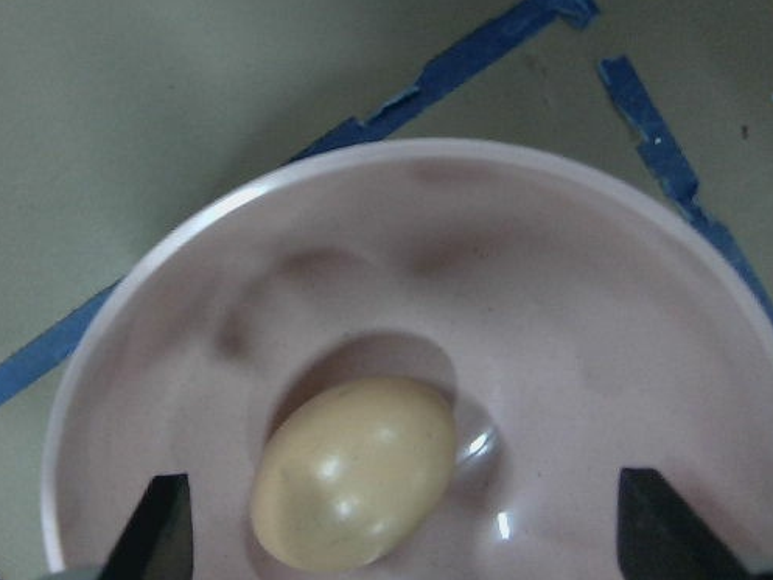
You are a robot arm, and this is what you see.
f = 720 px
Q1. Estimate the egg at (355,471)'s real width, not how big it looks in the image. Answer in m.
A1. 0.059 metres

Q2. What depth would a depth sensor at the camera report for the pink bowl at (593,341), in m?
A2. 0.183 metres

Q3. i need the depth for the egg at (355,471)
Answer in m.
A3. 0.177 metres

